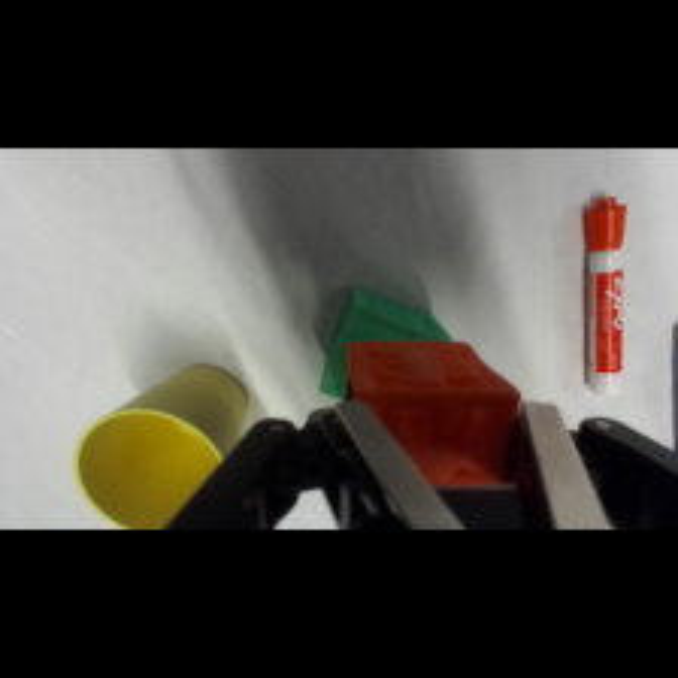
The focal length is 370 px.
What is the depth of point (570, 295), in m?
0.238
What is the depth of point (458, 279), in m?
0.237
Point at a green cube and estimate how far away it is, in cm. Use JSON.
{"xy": [367, 316], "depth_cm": 19.3}
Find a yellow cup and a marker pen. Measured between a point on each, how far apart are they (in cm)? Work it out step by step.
Yellow cup: at (140, 464), depth ≈ 22.8 cm
Marker pen: at (606, 222), depth ≈ 21.1 cm
Difference across the image ≈ 31.4 cm
Depth difference = 22.8 − 21.1 = 1.7 cm
Total distance = √(difference across the image² + depth difference²) = √(31.4² + 1.7²) = 31.4 cm
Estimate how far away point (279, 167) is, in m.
0.219
